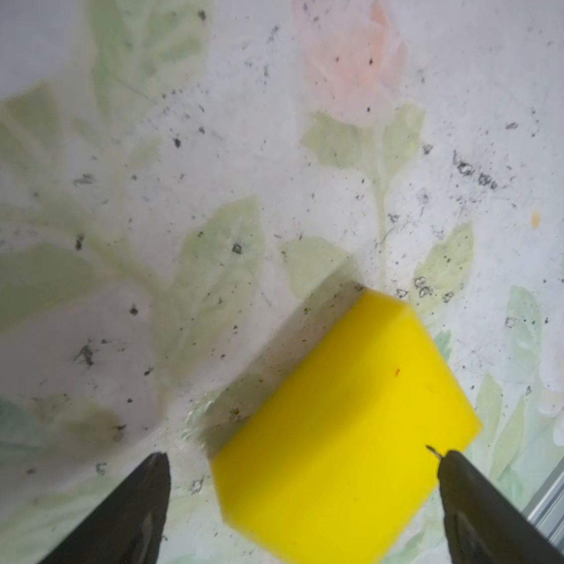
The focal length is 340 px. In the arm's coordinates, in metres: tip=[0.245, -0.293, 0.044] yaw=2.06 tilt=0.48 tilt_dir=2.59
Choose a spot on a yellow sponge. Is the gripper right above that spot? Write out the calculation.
Yellow sponge: at (326, 473)
Spot straight below the gripper: (293, 448)
Offset right in the image ≈ 0.010 m
Offset up in the image ≈ -0.012 m
Image right, in the arm's axes = (cos(yaw), sin(yaw)) = (cos(2.06), sin(2.06)) = (-0.470, 0.883)
Image up, in the arm's axes = (-sin(yaw), cos(yaw)) = (-0.883, -0.470)
Move = offset right × image right + offset up × image up = 0.010 × (-0.470, 0.883) + (-0.012) × (-0.883, -0.470) = (0.006, 0.014) m
Goal = tip + move = (0.245, -0.293) + (0.006, 0.014) = (0.251, -0.279) m
Distance to move = √(0.006² + 0.014²) = 0.015 m
Lined up (within 0.02 m)? 0.015 < 0.02, so yes
